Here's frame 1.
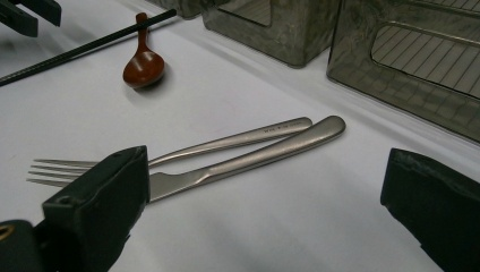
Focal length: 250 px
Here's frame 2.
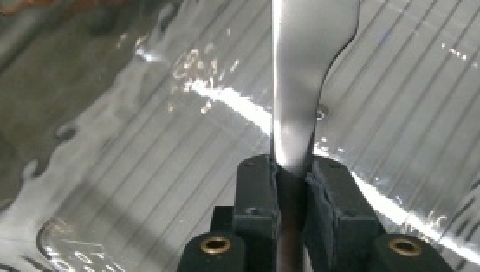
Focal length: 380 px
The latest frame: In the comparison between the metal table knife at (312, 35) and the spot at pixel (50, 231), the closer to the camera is the metal table knife at (312, 35).
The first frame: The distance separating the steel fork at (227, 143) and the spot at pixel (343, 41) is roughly 12 centimeters.
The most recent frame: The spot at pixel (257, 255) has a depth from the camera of 7 centimeters.
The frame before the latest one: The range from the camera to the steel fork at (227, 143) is 18 centimeters.
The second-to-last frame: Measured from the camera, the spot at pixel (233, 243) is 14 centimeters away.
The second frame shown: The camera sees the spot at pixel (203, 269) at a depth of 6 centimeters.
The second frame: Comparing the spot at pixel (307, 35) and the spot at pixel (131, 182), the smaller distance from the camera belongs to the spot at pixel (307, 35).
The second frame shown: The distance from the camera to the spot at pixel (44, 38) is 14 centimeters.
